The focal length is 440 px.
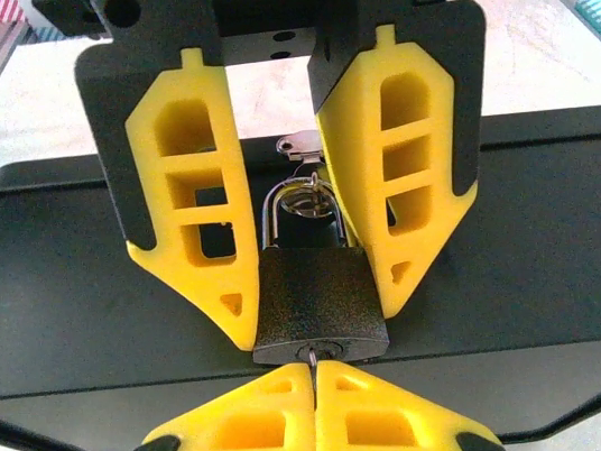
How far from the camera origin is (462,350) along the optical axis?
110mm

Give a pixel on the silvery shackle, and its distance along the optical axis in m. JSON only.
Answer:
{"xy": [269, 218], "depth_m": 0.130}

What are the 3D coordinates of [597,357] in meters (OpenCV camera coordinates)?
(0.083, 0.037, 0.121)

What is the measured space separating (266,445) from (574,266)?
9.9 cm

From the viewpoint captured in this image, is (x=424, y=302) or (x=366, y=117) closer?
(x=366, y=117)

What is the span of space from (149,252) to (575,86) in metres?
0.496

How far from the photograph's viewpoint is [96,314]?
0.126 metres

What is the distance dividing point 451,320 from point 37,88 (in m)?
0.557

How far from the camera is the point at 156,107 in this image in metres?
0.080

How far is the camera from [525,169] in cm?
14.2

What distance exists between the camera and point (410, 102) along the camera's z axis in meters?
0.091

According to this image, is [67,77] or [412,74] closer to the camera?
[412,74]

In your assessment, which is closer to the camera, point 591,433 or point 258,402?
point 258,402

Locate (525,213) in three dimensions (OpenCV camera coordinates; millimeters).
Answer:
(68, -4, 132)

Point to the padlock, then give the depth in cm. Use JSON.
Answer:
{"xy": [320, 298], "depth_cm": 10.4}

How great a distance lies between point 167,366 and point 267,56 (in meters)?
0.092

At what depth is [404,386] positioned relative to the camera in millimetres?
130

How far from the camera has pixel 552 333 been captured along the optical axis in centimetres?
11.1

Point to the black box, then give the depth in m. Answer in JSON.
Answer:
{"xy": [538, 242], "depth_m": 0.126}

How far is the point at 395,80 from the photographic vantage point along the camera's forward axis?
87 millimetres
